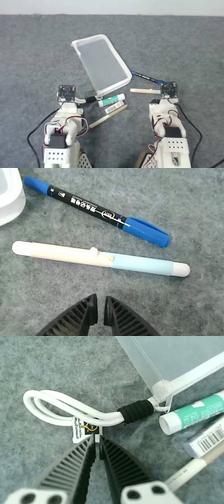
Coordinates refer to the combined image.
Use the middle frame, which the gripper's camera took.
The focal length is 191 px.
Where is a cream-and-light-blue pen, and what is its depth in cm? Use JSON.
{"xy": [99, 257], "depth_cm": 15.2}
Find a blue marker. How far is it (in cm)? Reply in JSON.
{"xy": [95, 209], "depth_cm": 16.8}
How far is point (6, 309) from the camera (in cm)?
14.6
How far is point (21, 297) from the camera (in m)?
0.149
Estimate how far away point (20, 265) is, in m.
0.156
